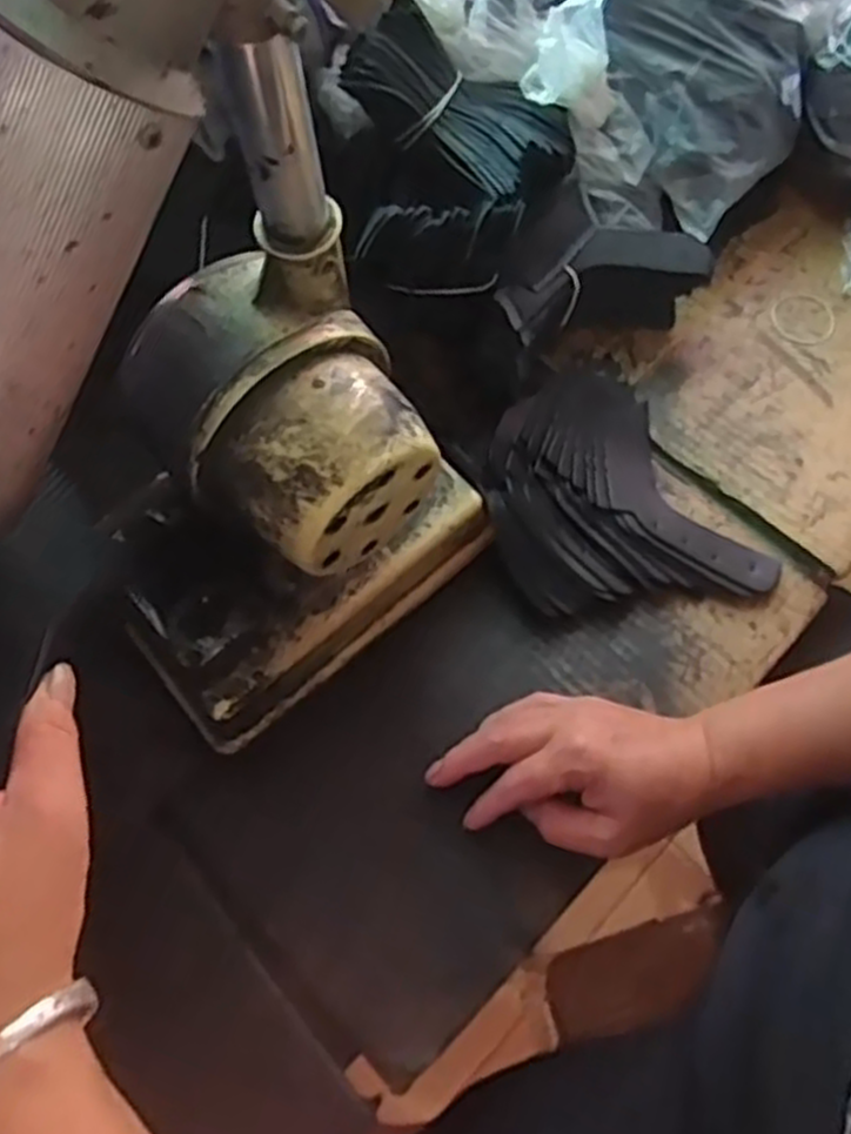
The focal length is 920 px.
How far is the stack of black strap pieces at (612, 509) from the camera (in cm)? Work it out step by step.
Edge pixels: (498, 560), (777, 560)
Physical size ~ 18.7 cm
Apparent size = 777 - 498 = 279 px
Depth = focal length * physical size / apparent size = 920 * 18.7 / 279 = 61.7 cm
